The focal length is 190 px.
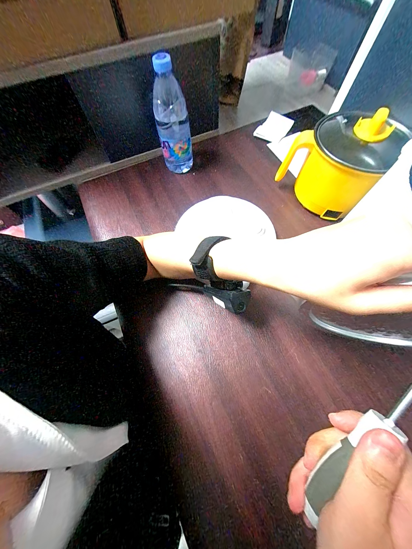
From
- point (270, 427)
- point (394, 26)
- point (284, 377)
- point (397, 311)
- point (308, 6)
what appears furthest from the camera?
point (308, 6)

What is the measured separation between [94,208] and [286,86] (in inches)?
30.43

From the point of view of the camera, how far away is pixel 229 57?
1.549 ft

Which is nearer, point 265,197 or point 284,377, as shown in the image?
point 284,377

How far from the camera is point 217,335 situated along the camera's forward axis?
0.330 metres

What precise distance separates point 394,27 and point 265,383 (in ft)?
2.107

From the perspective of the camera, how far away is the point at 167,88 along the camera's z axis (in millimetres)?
352

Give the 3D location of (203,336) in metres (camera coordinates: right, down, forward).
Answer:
(-0.004, 0.107, 0.329)

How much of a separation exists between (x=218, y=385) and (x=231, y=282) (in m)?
0.173

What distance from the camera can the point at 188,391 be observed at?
0.295 m

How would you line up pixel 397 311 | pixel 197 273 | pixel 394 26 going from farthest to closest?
1. pixel 394 26
2. pixel 197 273
3. pixel 397 311

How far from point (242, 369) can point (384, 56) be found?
0.631 m

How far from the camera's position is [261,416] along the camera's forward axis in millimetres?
279

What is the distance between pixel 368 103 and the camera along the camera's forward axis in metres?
0.419

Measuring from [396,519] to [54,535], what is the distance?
0.661 feet

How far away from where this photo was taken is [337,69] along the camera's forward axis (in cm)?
60.5

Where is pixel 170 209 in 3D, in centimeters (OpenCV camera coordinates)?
(-8.6, -15.6, 45.8)

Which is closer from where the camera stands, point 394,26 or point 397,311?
point 397,311

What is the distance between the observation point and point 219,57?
44.6 centimetres

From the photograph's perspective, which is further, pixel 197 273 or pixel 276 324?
pixel 276 324

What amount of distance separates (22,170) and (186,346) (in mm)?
556

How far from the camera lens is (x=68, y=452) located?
0.138 meters

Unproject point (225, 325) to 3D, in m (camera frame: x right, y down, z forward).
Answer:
(0.035, 0.090, 0.335)
